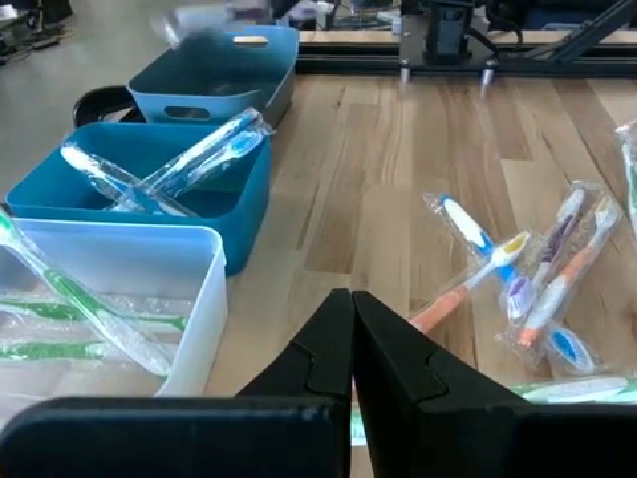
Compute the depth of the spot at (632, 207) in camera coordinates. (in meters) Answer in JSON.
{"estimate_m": 0.369}

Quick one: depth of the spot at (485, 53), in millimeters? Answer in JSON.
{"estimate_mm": 585}

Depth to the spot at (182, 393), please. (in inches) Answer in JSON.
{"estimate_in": 8.9}

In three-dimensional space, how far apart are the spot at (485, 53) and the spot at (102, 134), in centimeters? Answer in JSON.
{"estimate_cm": 49.2}

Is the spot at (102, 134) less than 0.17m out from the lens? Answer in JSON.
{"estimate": false}

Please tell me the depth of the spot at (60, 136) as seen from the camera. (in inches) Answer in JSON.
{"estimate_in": 93.3}

